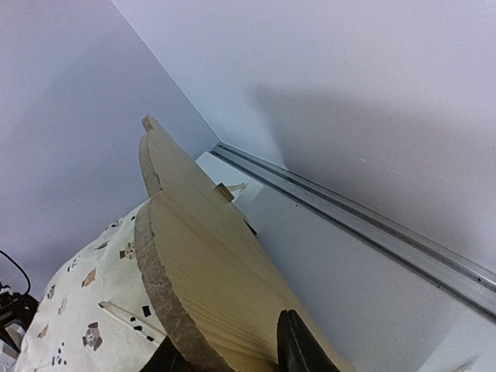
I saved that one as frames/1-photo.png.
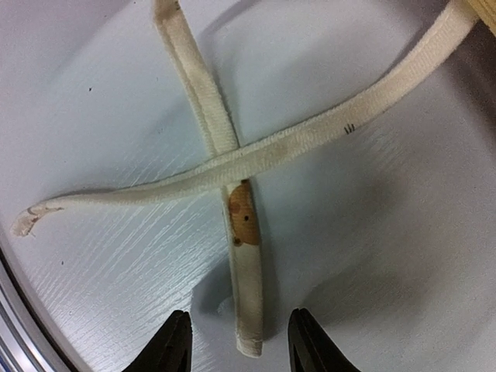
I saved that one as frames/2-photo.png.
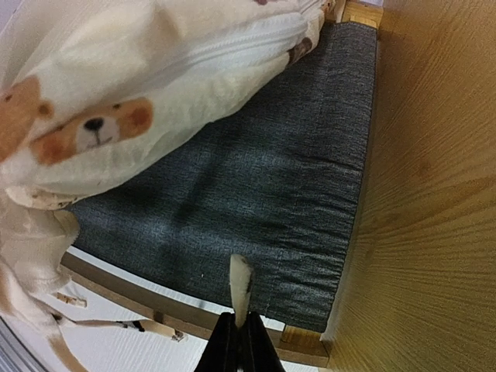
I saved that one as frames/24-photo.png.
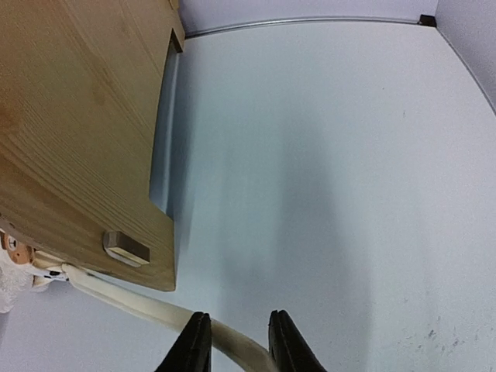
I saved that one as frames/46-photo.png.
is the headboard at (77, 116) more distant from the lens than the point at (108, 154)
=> nope
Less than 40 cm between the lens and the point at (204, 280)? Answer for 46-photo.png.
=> yep
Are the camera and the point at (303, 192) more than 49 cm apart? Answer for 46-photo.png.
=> nope
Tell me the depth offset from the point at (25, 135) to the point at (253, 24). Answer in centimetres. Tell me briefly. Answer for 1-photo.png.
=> Approximately -31.6 cm.
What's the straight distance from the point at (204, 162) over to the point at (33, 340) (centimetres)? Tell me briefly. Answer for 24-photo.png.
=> That's roughly 39.8 cm.
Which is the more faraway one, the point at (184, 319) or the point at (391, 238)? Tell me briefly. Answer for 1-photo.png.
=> The point at (391, 238) is farther.
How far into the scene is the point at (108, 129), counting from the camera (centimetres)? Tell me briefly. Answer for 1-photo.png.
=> The point at (108, 129) sits about 70.3 cm away.
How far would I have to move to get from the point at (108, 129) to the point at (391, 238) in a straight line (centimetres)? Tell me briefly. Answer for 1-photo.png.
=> It comes to 74.8 cm.
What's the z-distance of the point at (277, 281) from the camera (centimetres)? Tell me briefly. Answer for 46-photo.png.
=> Roughly 19.0 cm.
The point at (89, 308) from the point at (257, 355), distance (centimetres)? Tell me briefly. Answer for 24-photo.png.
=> 32.2 cm
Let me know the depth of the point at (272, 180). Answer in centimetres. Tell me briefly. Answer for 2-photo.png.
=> The point at (272, 180) sits about 9.8 cm away.
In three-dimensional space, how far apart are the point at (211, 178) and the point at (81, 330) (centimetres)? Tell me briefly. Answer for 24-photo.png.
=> Estimated: 28.0 cm.
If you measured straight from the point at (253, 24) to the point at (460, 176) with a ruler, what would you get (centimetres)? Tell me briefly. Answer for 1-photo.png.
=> It's about 26.5 cm.
